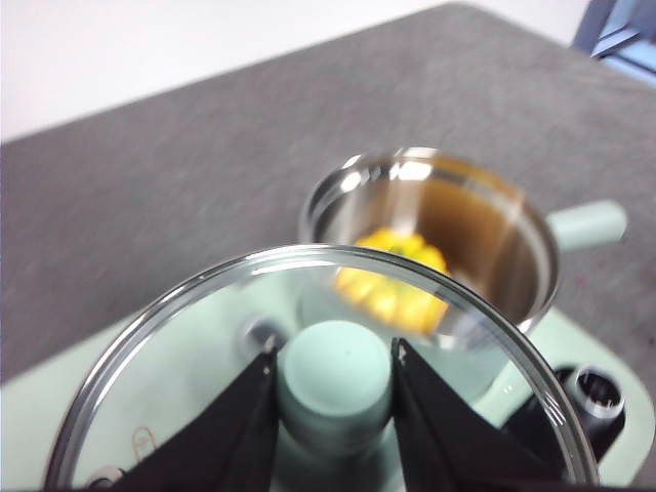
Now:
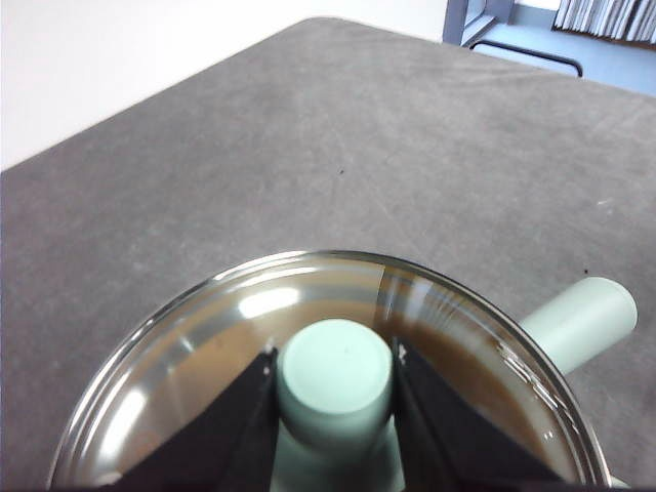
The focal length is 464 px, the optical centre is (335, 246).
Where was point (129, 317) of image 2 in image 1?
[286, 188]
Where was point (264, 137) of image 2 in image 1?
[396, 92]
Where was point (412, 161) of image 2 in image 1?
[510, 133]
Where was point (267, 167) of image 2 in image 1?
[393, 114]
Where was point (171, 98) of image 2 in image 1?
[329, 49]
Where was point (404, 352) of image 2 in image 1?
on the gripper
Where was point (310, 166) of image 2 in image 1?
[426, 120]
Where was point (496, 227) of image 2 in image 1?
[563, 194]
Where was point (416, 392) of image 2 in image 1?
on the gripper
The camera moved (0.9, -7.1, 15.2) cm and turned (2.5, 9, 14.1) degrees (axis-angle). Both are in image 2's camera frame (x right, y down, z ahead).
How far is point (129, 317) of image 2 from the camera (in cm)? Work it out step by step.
Same point in image 1: (286, 188)
Lens distortion: small
Without the rotation = (286, 188) rotated by (-2.5, -9, -14.1) degrees = (201, 230)
Parallax in y = 230 - 317 = -87 px
Pixels from centre = 230 - 246 = -16 px
Depth = (focal length · move down - pixels from centre · move ahead) / parallax = (464 · (-7.1) - (-16) · 15.2) / (-87) = (-3294.4 - (-243.2)) / (-87) = -3051.2 / (-87) = 35.1 cm
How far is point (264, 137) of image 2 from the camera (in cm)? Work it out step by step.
Same point in image 1: (396, 92)
Lens distortion: small
Without the rotation = (396, 92) rotated by (-2.5, -9, -14.1) degrees = (287, 113)
Parallax in y = 113 - 137 = -24 px
Pixels from centre = 113 - 246 = -133 px
Depth = (focal length · move down - pixels from centre · move ahead) / parallax = (464 · (-7.1) - (-133) · 15.2) / (-24) = (-3294.4 - (-2021.6)) / (-24) = -1272.8 / (-24) = 53.0 cm
